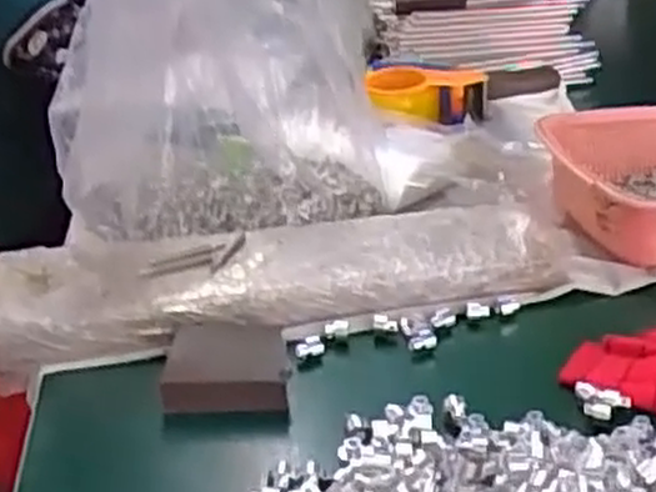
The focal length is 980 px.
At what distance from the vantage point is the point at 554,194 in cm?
82.8

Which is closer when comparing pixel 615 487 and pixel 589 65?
pixel 615 487

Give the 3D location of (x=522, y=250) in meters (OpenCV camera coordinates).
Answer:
(0.148, 0.003, 0.735)

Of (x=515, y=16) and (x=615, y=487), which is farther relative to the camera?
(x=515, y=16)

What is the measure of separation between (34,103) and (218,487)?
73.5 cm

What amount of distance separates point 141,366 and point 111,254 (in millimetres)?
104

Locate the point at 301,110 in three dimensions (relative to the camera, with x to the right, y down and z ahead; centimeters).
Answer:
(-2.5, -13.2, 95.8)

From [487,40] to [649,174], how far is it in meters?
0.38

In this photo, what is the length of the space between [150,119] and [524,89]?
16.80 inches

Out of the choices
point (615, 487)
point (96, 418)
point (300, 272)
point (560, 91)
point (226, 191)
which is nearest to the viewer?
point (615, 487)

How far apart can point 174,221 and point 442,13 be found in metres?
0.54

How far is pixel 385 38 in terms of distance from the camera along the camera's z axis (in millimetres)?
1228

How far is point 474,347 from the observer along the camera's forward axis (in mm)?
715

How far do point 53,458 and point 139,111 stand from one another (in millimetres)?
463

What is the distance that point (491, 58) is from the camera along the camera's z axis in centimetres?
121.1

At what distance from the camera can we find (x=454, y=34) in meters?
1.21

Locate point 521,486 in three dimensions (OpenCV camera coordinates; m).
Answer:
(0.098, 0.122, 0.490)

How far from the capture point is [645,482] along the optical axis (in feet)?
1.68

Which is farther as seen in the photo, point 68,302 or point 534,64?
point 534,64

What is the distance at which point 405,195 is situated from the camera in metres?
0.86

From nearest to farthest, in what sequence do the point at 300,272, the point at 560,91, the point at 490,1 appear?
1. the point at 300,272
2. the point at 560,91
3. the point at 490,1

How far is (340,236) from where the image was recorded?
2.498ft

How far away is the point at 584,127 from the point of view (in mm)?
868
